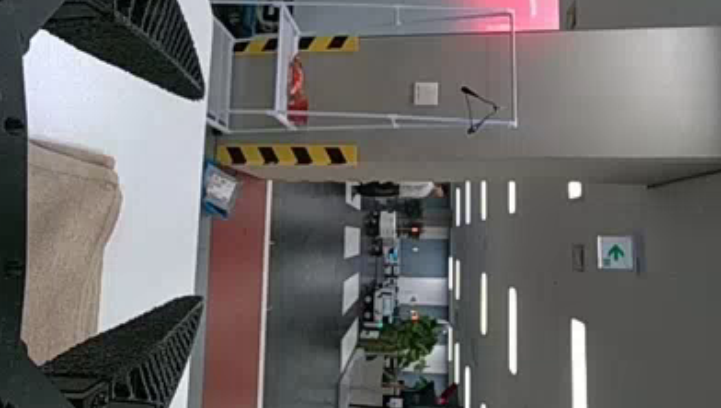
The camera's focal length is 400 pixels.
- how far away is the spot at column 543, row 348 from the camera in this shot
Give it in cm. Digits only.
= 473.8
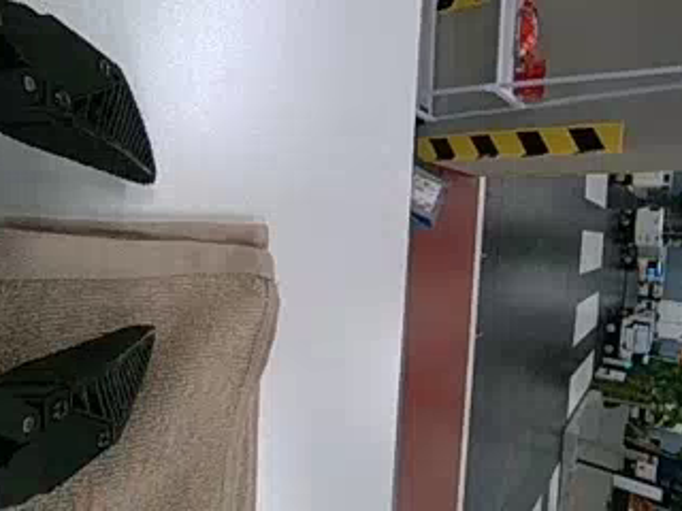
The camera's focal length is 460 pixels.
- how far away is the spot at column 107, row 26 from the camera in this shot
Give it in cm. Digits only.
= 18.1
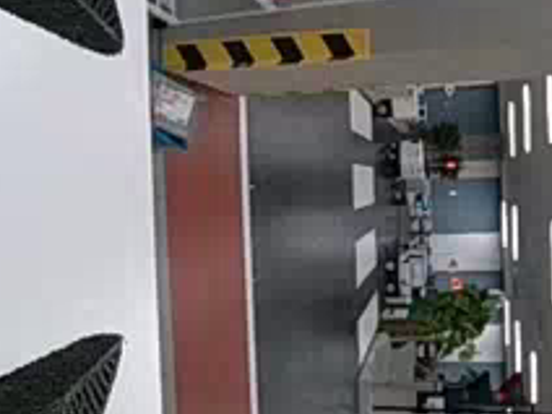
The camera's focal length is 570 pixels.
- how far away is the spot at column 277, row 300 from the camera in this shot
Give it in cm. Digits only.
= 374.2
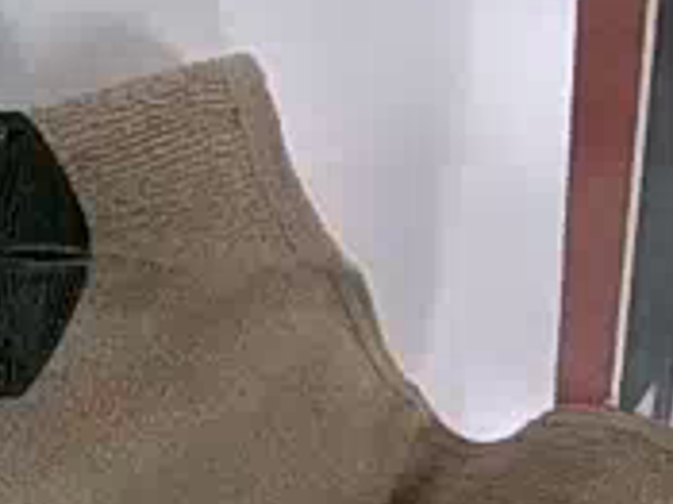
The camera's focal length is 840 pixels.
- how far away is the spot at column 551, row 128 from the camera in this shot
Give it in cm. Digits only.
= 39.8
